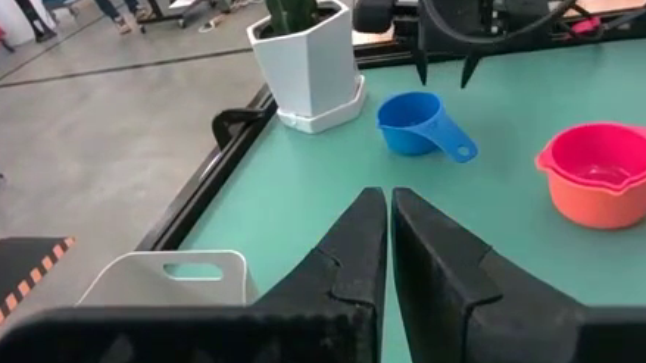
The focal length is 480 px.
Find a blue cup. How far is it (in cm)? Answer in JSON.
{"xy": [420, 128], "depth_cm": 50.0}
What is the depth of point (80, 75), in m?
4.14
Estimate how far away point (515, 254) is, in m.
0.39
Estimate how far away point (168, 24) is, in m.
4.71
